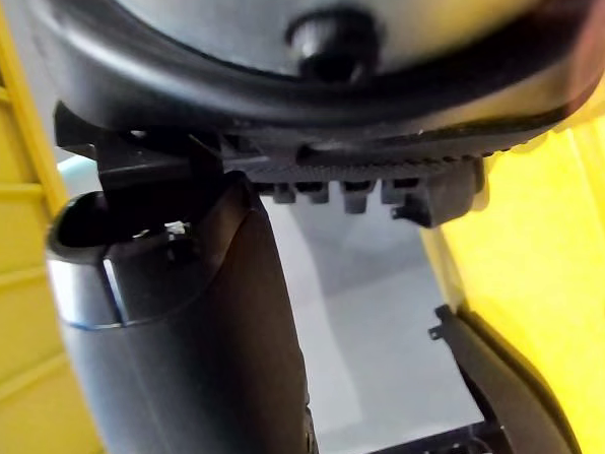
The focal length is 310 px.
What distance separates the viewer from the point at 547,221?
148 millimetres

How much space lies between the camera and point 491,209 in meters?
0.195

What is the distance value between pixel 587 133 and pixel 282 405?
0.138 m

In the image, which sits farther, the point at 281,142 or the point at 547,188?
the point at 547,188

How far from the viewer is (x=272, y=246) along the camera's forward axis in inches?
3.30

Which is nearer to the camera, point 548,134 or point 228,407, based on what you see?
point 228,407

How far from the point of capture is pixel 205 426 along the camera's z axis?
6.1 centimetres

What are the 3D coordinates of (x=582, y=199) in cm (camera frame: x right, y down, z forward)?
(11.5, -1.1, 12.5)

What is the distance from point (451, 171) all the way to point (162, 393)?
7.16 inches

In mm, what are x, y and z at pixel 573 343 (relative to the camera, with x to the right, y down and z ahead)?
(134, 58, 150)

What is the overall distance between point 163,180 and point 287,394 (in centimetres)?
5.9

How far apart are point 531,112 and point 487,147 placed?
0.011 meters

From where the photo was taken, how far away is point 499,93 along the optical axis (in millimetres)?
57

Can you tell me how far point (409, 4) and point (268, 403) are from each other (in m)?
0.082

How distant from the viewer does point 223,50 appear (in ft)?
0.176

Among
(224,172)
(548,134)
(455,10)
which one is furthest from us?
(548,134)

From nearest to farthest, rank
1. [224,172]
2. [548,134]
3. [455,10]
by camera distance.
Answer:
[455,10] < [224,172] < [548,134]

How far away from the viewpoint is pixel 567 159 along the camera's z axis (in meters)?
0.125

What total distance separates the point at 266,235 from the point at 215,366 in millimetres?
33

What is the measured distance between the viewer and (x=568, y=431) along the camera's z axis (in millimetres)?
183

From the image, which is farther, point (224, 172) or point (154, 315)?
point (224, 172)

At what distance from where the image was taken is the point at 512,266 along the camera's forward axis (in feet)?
0.635

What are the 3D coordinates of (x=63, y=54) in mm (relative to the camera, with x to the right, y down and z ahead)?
(-43, -31, 55)
